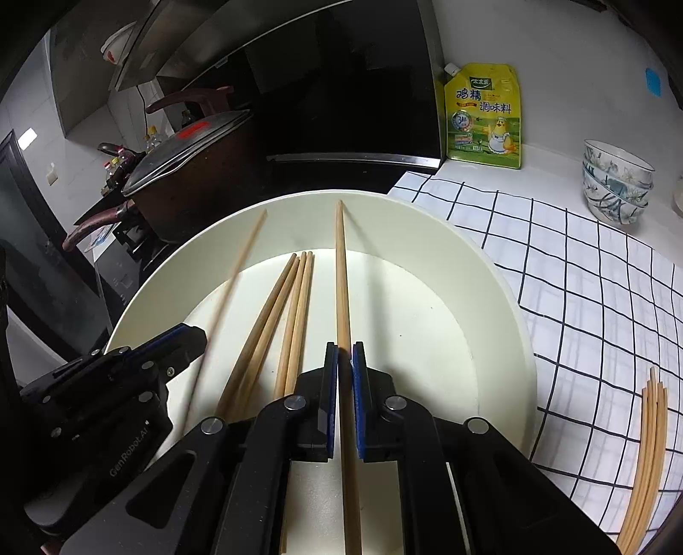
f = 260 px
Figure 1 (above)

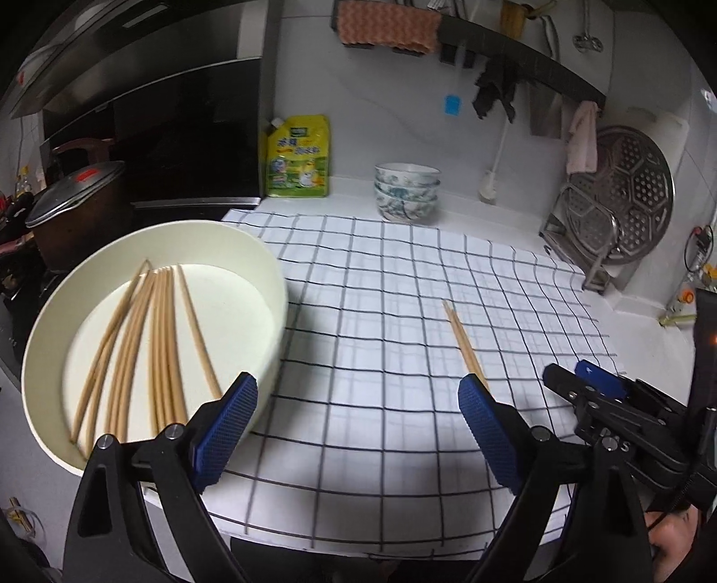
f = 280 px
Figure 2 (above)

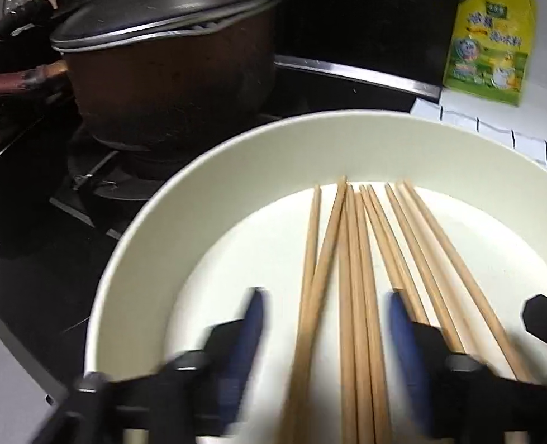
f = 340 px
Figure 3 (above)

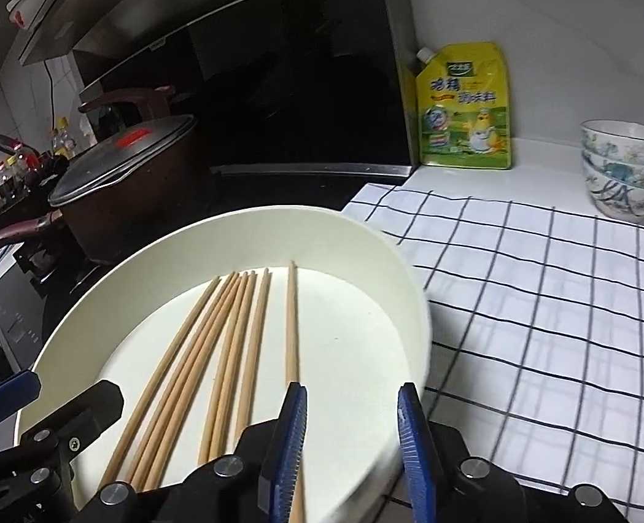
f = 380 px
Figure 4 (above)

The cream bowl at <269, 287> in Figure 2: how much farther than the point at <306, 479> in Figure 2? 80 mm.
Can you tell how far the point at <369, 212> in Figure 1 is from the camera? 194 mm.
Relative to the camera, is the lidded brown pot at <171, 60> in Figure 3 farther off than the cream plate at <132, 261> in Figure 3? Yes.
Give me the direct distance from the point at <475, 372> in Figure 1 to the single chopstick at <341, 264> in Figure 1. 108 mm.
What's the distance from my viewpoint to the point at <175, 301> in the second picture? 252 mm.
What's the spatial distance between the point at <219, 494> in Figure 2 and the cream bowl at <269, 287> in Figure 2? 188 mm.
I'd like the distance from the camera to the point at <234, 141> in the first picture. 227 mm.
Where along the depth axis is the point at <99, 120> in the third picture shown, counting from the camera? 227 mm.
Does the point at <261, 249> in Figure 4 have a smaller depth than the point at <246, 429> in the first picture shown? No.
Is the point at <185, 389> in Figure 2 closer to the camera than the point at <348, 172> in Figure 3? Yes.
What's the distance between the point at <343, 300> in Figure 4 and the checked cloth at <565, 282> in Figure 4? 190 mm.
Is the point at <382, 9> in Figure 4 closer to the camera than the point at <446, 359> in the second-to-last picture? No.
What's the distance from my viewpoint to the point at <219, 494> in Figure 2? 145 mm.
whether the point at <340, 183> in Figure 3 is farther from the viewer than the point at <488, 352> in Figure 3 Yes.
